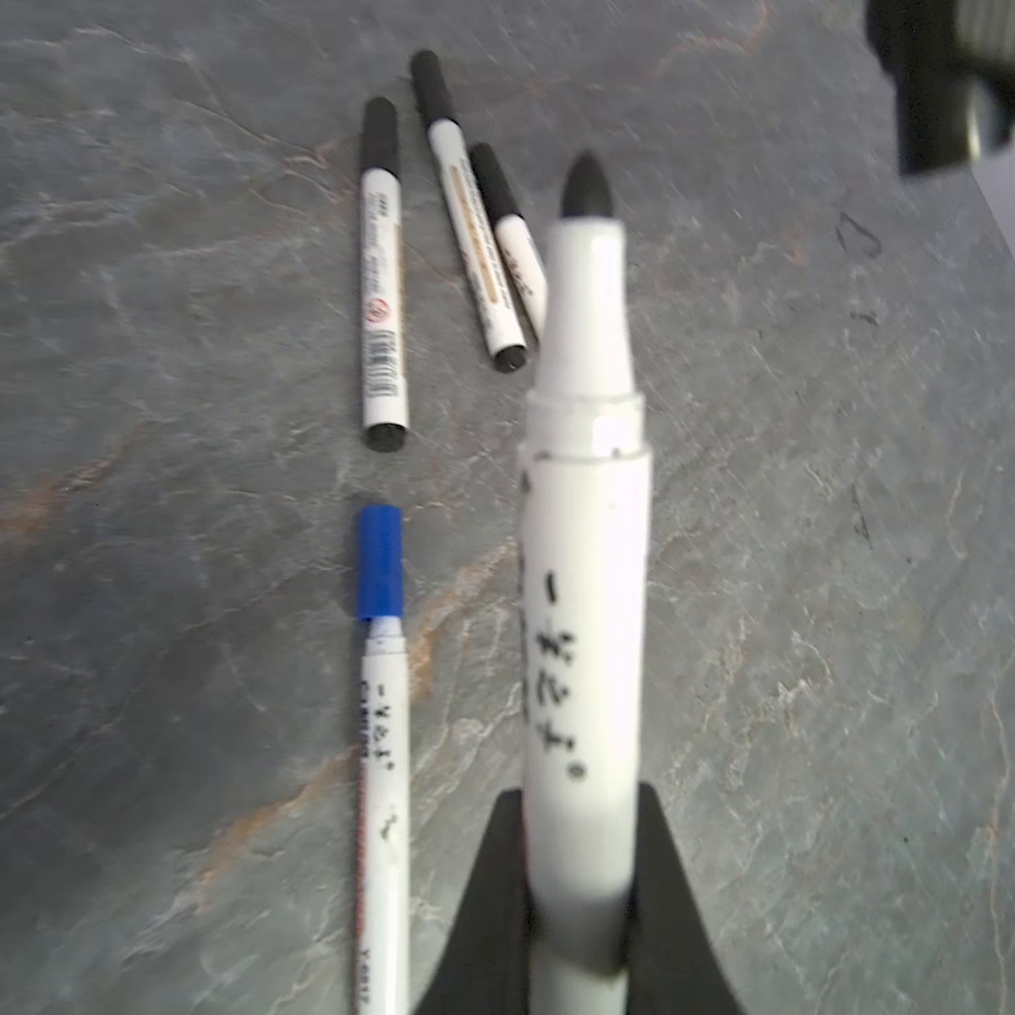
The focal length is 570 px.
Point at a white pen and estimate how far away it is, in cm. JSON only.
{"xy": [583, 452], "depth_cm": 5.4}
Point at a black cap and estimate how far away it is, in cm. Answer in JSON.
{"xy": [380, 135], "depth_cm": 22.4}
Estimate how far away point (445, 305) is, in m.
0.230
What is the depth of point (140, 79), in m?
0.199
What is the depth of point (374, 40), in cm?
24.9
